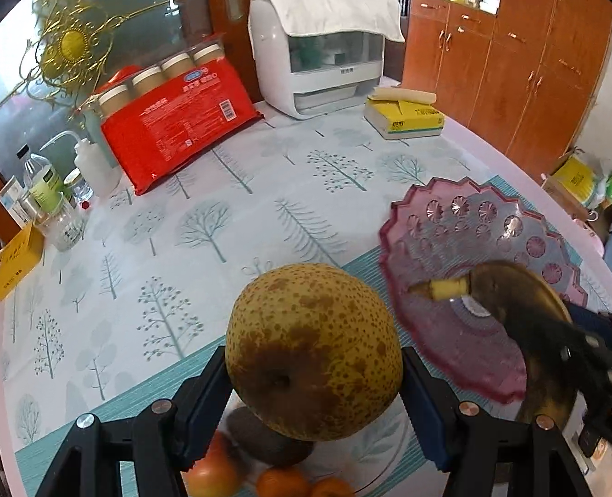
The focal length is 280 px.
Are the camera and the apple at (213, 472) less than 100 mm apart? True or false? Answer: false
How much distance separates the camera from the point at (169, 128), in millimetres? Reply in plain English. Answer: From the lens, the point at (169, 128) is about 417 mm away.
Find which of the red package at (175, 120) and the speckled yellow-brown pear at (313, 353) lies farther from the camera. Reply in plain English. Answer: Between the speckled yellow-brown pear at (313, 353) and the red package at (175, 120), the one that lies farther from the camera is the red package.
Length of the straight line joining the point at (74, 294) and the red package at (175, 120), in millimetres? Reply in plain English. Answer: The point at (74, 294) and the red package at (175, 120) are 334 mm apart.
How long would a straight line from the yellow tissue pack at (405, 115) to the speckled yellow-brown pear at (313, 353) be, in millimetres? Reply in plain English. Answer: The yellow tissue pack at (405, 115) and the speckled yellow-brown pear at (313, 353) sit about 510 mm from each other.
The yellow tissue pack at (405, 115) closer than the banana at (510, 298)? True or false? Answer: false
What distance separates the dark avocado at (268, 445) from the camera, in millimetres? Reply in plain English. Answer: From the look of it, the dark avocado at (268, 445) is 176 mm from the camera.
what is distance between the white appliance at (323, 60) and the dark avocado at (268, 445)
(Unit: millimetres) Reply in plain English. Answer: The Euclidean distance from the white appliance at (323, 60) to the dark avocado at (268, 445) measures 591 mm.
